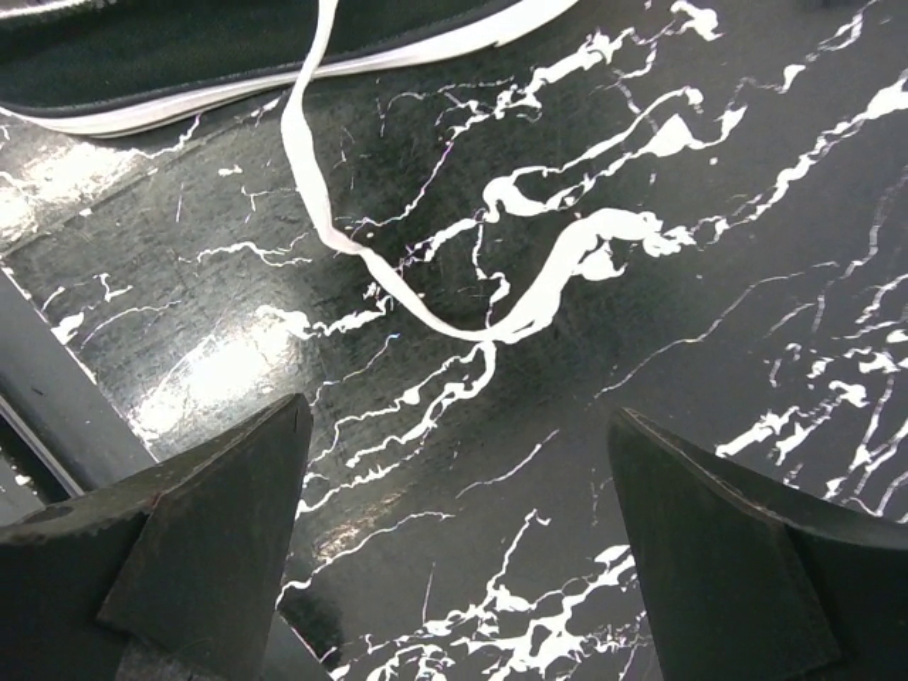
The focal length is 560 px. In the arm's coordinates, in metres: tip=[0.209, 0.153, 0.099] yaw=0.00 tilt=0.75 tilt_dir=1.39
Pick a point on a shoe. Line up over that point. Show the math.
Shoe: at (90, 67)
Where the gripper would land: (421, 364)
Offset right in the image ≈ -0.101 m
Offset up in the image ≈ 0.100 m
Image right, in the arm's axes = (cos(yaw), sin(yaw)) = (cos(0.00), sin(0.00)) = (1.000, 0.000)
Image up, in the arm's axes = (-sin(yaw), cos(yaw)) = (0.000, 1.000)
Move = offset right × image right + offset up × image up = -0.101 × (1.000, 0.000) + 0.100 × (0.000, 1.000) = (-0.101, 0.100) m
Target = tip + move = (0.209, 0.153) + (-0.101, 0.100) = (0.108, 0.253) m
Length of the move = √((-0.101)² + 0.100²) = 0.142 m
Already lined up (within 0.02 m)? 0.142 ≥ 0.02, so no
